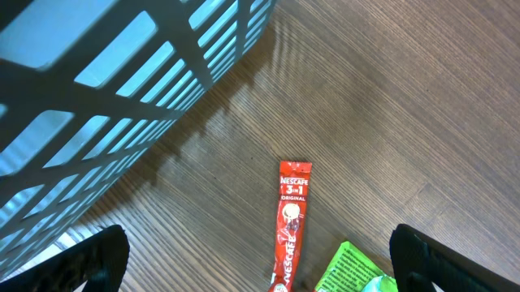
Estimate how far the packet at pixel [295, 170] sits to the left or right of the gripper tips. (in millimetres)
37 mm to the right
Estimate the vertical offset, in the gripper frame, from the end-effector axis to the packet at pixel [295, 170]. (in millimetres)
77 mm down
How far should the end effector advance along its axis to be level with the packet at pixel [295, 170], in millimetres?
~174 mm
